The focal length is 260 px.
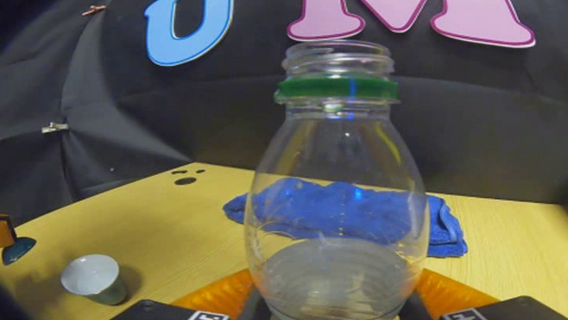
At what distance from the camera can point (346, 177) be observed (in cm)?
6.9

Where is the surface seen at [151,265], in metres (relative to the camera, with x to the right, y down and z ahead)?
(-0.180, 0.147, 0.269)

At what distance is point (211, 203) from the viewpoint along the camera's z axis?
45.8 cm

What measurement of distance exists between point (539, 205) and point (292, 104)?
0.522 m

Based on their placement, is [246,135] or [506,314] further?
[246,135]

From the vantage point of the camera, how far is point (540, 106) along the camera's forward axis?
0.741ft

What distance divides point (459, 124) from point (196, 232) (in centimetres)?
45.1

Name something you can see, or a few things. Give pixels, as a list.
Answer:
- upright water bottle [337, 239]

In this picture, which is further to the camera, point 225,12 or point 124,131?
point 124,131

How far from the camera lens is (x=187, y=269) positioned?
0.861 feet

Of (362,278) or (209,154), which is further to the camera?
(209,154)

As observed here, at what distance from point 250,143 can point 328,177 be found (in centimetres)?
49.6

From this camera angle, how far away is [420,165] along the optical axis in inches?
15.26

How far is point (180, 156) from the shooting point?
738mm

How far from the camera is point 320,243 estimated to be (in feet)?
0.234

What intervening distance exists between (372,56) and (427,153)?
37.2 centimetres

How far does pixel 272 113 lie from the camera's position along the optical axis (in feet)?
1.591

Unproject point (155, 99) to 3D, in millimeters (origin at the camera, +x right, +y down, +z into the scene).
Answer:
(-376, -196, 639)
